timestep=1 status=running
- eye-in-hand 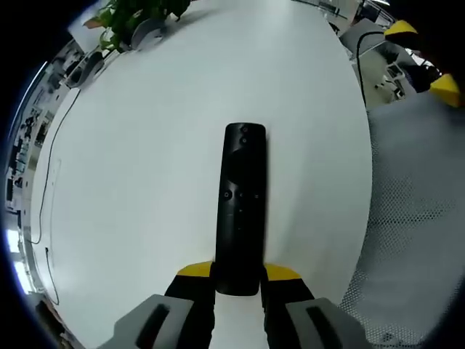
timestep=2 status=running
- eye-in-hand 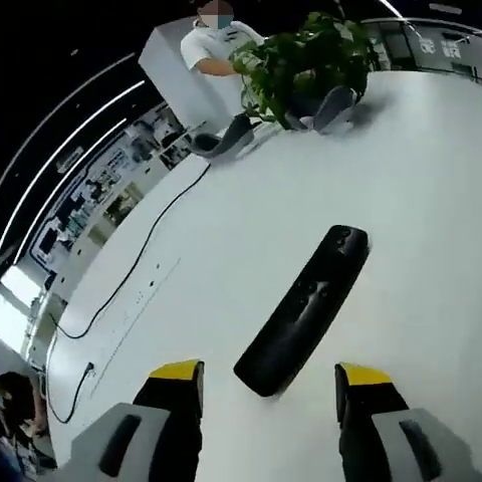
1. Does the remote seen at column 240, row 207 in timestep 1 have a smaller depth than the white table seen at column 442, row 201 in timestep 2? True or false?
True
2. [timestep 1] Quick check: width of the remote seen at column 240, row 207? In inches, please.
1.4 inches
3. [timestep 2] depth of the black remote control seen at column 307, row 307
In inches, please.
5.8 inches
